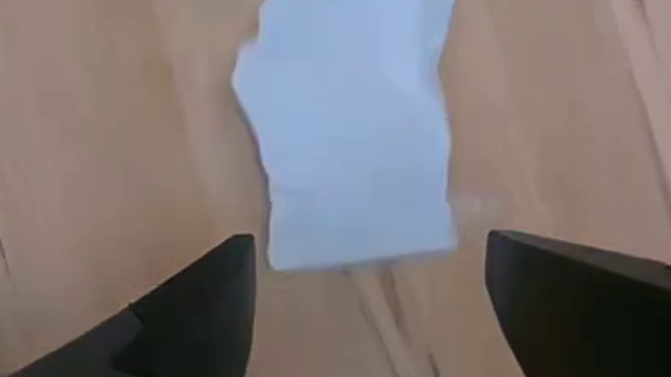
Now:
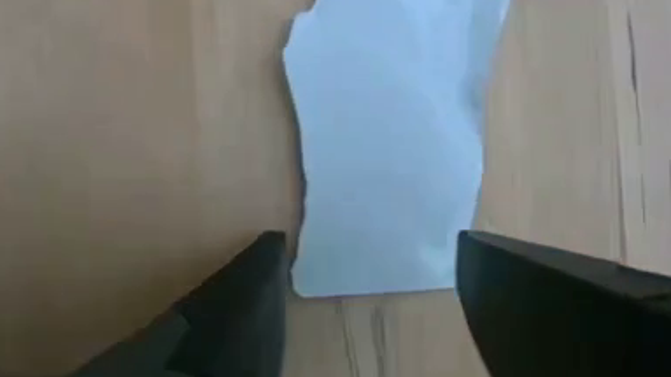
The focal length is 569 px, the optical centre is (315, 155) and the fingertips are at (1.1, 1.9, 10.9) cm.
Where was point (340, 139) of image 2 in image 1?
[301, 138]
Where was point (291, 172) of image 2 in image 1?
[254, 173]
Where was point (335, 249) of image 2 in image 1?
[308, 231]
